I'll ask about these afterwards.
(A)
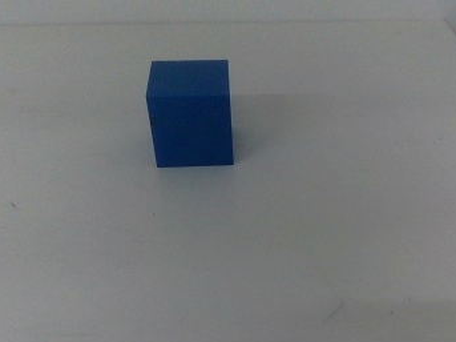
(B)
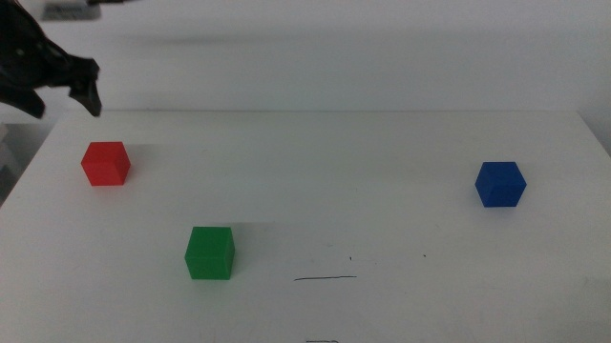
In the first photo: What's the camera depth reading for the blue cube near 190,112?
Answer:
36.9cm.
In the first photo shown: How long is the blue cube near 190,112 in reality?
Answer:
7.1cm.
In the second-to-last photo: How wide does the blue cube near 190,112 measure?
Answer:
5.0cm.
